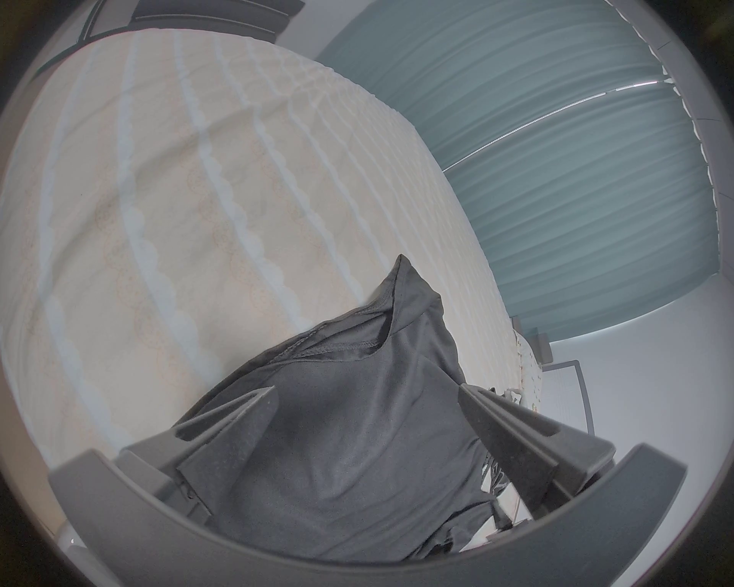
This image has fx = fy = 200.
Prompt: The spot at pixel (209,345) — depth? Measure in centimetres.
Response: 10.2 cm from the camera.

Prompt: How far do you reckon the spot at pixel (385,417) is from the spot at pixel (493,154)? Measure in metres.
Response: It comes to 1.571 m.

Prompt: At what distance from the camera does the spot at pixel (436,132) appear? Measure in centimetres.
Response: About 110.1 cm.

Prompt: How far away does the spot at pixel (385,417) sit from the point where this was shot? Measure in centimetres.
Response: 17.8 cm.

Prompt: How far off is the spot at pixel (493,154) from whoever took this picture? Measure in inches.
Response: About 39.6 in.

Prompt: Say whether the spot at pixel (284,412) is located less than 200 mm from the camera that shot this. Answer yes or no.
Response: Yes

